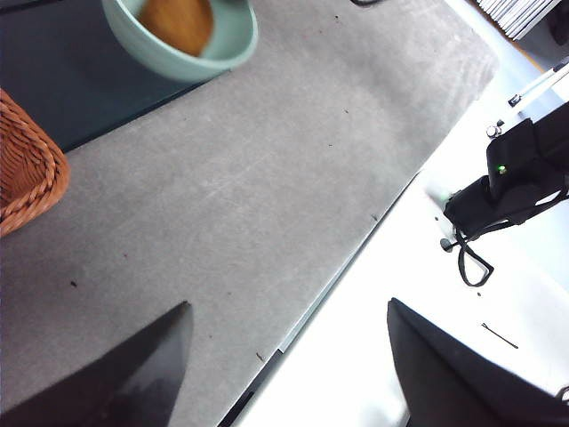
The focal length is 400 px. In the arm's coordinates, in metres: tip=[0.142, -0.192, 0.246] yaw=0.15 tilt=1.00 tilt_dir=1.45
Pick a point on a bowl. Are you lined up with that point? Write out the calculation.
Bowl: pixel (232, 44)
Where the gripper would land, going straight down: (174, 414)
Offset right in the picture: about -0.009 m (measured parallel to the ground, though from here the point appears right of the landing spot)
Offset up in the picture: about 0.323 m
Picture right, in the arm's axes = (cos(yaw), sin(yaw)) = (cos(0.15), sin(0.15)) = (0.989, 0.149)
Picture up, in the arm's axes = (-sin(yaw), cos(yaw)) = (-0.149, 0.989)
Move = offset right * picture right + offset up * picture up = -0.009 * (0.989, 0.149) + 0.323 * (-0.149, 0.989) = (-0.057, 0.318) m
Goal = tip + move = (0.142, -0.192) + (-0.057, 0.318) = (0.085, 0.126) m
Distance to move = sqrt((-0.057)^2 + 0.318^2) = 0.323 m
Lined up (within 0.02 m)? 0.323 >= 0.02, so no
